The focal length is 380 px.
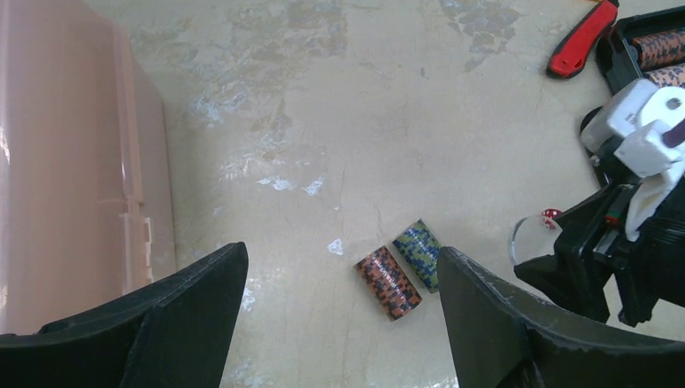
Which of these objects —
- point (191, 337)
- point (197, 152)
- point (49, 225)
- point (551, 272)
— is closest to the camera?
point (191, 337)

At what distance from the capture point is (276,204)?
1.385 feet

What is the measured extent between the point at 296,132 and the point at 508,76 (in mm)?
270

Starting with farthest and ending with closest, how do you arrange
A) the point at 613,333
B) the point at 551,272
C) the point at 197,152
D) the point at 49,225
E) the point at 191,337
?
the point at 197,152 > the point at 551,272 > the point at 49,225 > the point at 191,337 > the point at 613,333

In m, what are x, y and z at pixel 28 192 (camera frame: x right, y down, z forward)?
(-0.177, -0.001, 0.222)

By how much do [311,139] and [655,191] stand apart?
0.324 metres

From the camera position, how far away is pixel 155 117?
1.316 ft

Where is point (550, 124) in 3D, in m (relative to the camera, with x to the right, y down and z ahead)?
(0.253, -0.084, 0.449)

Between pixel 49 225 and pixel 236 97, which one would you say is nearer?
pixel 49 225

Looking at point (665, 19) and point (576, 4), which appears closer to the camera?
point (665, 19)

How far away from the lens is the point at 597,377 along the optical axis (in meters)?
0.049

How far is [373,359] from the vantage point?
39.1 centimetres

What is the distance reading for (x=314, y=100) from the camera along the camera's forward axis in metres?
0.449

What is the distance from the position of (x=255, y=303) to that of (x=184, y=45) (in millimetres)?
311

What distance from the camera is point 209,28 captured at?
0.465 m

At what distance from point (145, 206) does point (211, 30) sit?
250 millimetres

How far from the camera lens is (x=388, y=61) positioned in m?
0.461

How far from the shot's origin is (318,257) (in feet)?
1.350

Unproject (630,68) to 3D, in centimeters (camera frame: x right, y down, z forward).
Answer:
(33.1, -14.4, 41.7)

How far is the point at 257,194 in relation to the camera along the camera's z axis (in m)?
0.424

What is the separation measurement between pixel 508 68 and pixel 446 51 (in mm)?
80

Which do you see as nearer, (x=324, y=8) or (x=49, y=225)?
(x=49, y=225)

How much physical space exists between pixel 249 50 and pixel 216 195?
17.8cm
